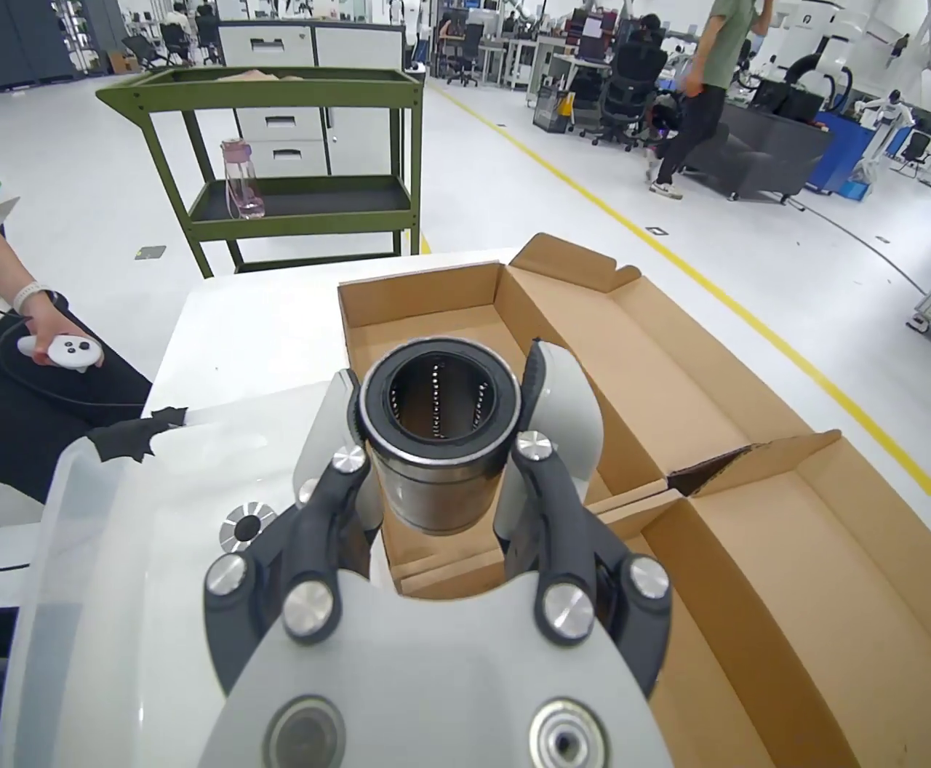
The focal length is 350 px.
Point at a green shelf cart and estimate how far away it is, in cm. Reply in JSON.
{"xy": [299, 204], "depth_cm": 111.7}
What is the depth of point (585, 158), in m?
2.915
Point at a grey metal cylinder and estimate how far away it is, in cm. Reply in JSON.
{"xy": [444, 457], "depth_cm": 9.7}
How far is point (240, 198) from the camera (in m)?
1.019
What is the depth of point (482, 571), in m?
0.217
